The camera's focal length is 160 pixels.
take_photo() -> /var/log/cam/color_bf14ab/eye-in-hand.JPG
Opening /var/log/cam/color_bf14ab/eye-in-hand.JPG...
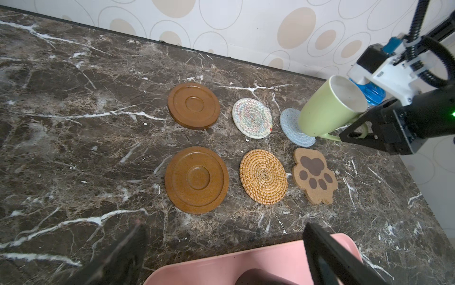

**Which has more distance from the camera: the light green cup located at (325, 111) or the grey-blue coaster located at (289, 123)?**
The grey-blue coaster.

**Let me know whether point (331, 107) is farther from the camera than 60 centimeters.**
No.

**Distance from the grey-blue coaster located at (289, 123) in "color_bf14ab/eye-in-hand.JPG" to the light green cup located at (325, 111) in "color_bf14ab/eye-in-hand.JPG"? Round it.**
11 centimeters.

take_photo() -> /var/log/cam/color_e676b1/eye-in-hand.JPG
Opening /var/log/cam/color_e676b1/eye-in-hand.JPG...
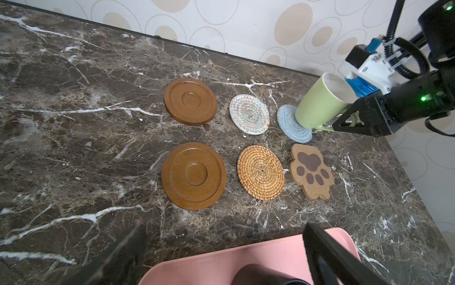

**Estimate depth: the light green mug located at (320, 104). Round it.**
34 centimeters.

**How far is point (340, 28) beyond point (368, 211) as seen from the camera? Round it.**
10 centimeters.

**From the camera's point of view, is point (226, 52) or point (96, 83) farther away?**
Point (226, 52).

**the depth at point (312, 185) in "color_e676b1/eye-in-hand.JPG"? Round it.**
35 centimeters.

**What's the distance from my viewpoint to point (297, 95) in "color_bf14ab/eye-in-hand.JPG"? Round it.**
48 centimeters.

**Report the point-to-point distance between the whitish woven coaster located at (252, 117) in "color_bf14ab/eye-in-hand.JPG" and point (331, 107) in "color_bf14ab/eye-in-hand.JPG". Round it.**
16 centimeters.

